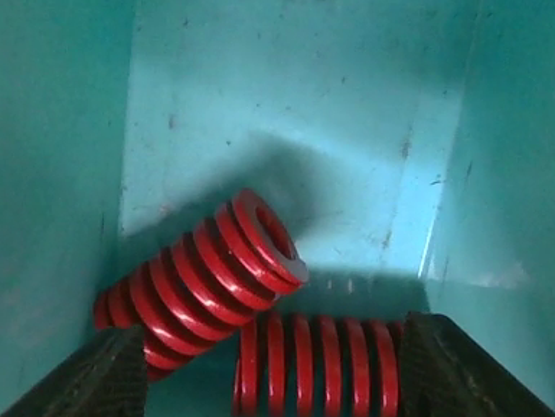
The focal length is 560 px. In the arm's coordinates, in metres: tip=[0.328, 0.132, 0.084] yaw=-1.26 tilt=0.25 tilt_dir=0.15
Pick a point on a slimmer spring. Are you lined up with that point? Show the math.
Slimmer spring: at (322, 367)
Where the gripper would land: (258, 253)
Offset right in the picture ≈ 0.017 m
Offset up in the picture ≈ -0.036 m
Picture right, in the arm's axes = (cos(yaw), sin(yaw)) = (cos(-1.26), sin(-1.26)) = (0.306, -0.952)
Picture up, in the arm's axes = (-sin(yaw), cos(yaw)) = (0.952, 0.306)
Move = offset right × picture right + offset up × picture up = 0.017 × (0.306, -0.952) + (-0.036) × (0.952, 0.306) = (-0.029, -0.027) m
New position = tip + move = (0.328, 0.132) + (-0.029, -0.027) = (0.299, 0.105) m
Distance to move = √((-0.029)² + (-0.027)²) = 0.040 m
Lined up (within 0.02 m)? 0.040 ≥ 0.02, so no
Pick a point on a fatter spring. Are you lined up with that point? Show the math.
Fatter spring: at (202, 279)
Where the gripper would land: (258, 253)
Offset right in the picture ≈ -0.014 m
Offset up in the picture ≈ -0.007 m
Picture right, in the arm's axes = (cos(yaw), sin(yaw)) = (cos(-1.26), sin(-1.26)) = (0.306, -0.952)
Picture up, in the arm's axes = (-sin(yaw), cos(yaw)) = (0.952, 0.306)
Move = offset right × picture right + offset up × picture up = -0.014 × (0.306, -0.952) + (-0.007) × (0.952, 0.306) = (-0.011, 0.011) m
New position = tip + move = (0.328, 0.132) + (-0.011, 0.011) = (0.317, 0.143) m
Distance to move = √((-0.011)² + 0.011²) = 0.016 m
Lined up (within 0.02 m)? 0.016 < 0.02, so yes
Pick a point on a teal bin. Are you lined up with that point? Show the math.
Teal bin: at (45, 100)
Where the gripper would land: (258, 253)
Offset right in the picture ≈ -0.040 m
Offset up in the picture ≈ 0.040 m
Picture right, in the arm's axes = (cos(yaw), sin(yaw)) = (cos(-1.26), sin(-1.26)) = (0.306, -0.952)
Picture up, in the arm's axes = (-sin(yaw), cos(yaw)) = (0.952, 0.306)
Move = offset right × picture right + offset up × picture up = -0.040 × (0.306, -0.952) + 0.040 × (0.952, 0.306) = (0.026, 0.050) m
New position = tip + move = (0.328, 0.132) + (0.026, 0.050) = (0.354, 0.182) m
Distance to move = √(0.026² + 0.050²) = 0.056 m
Lined up (within 0.02 m)? 0.056 ≥ 0.02, so no
